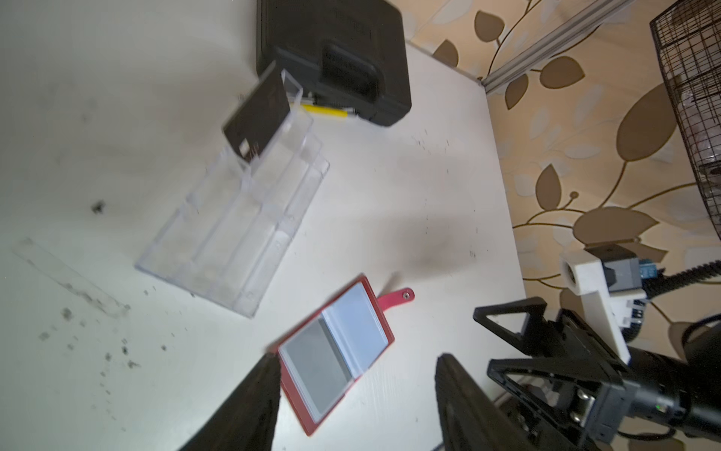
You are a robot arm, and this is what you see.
1. Where does the black Vip credit card located at (256,119) sit, left or right, with respect to the gripper?
Left, no doubt.
2. Should the end effector go left or right so it's aligned with the black case located at (336,43)?
The answer is left.
3. How far is the black case located at (336,43) beyond where the jaws currently end, along the gripper axis?
34.0 centimetres ahead.
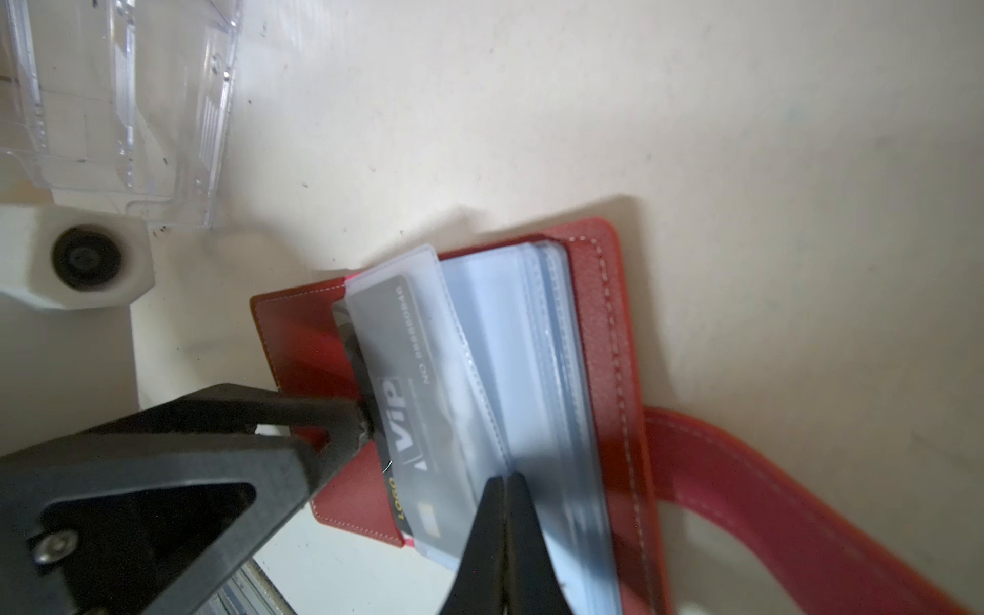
4. Where does the black Vip credit card located at (432,492) sit, left or right, with respect to the gripper?
Left, no doubt.
5. How far is the black Vip credit card located at (432,492) beyond where the jaws currently end, along the gripper axis?
1.3 centimetres ahead.
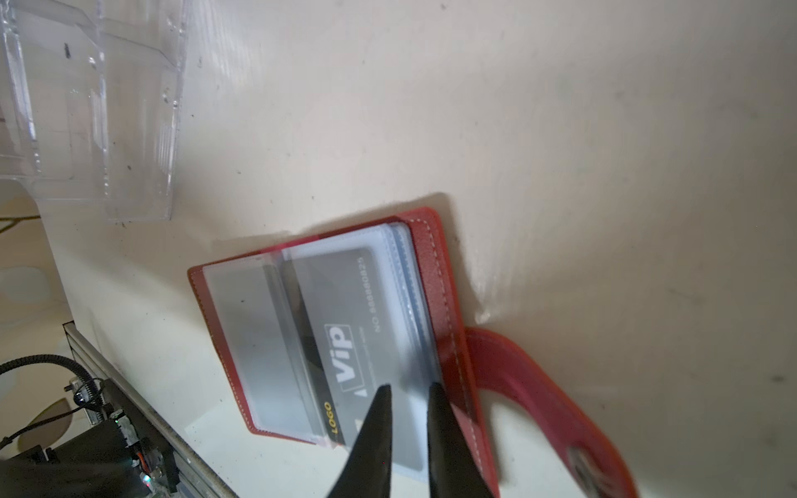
6. Where does the card holder located at (482,362) sit, left or right, with respect to the gripper?
Right, no doubt.
7. How far is the stowed VIP card located at (333,286) beyond where the jaws currently end, along the gripper axis?
2.8 centimetres ahead.
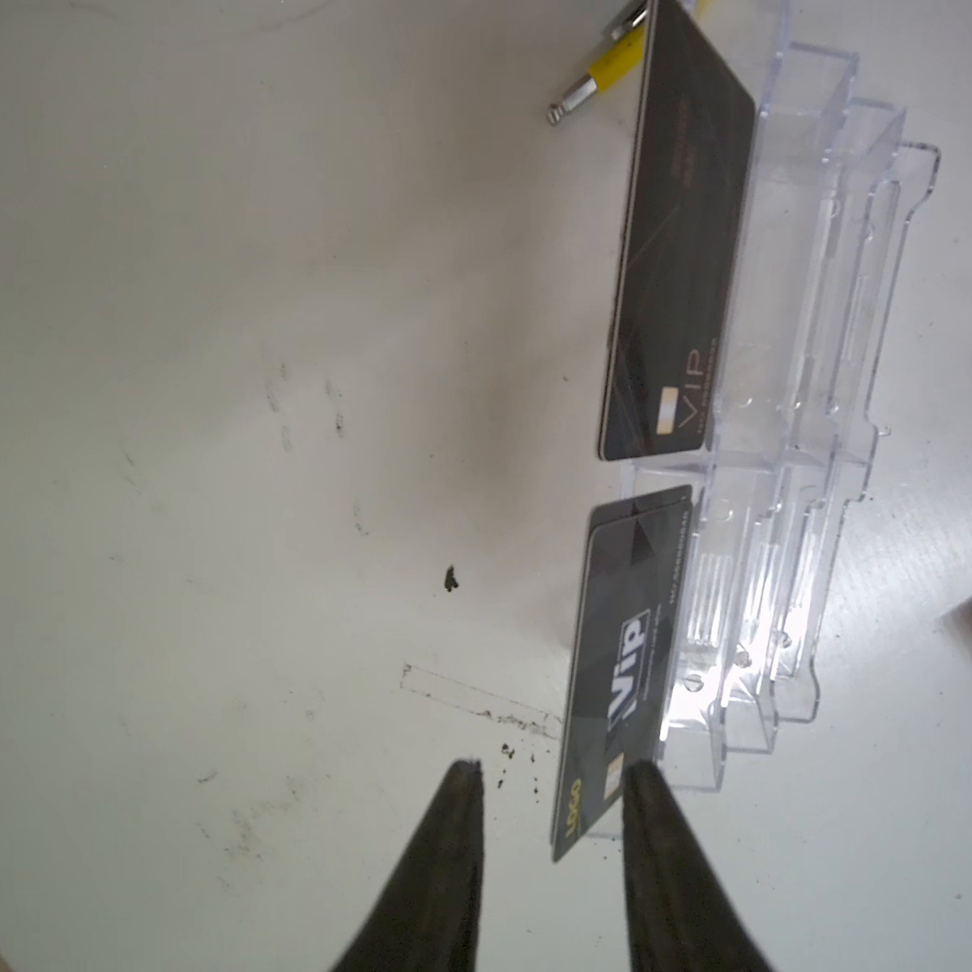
8. Where does the black Vip credit card located at (620,670) sit, left or right, with respect to the gripper?
Right, no doubt.
9. How far is the yellow pen located at (625,55) beyond where the jaws currently end, along the gripper axis?
17.9 centimetres ahead.
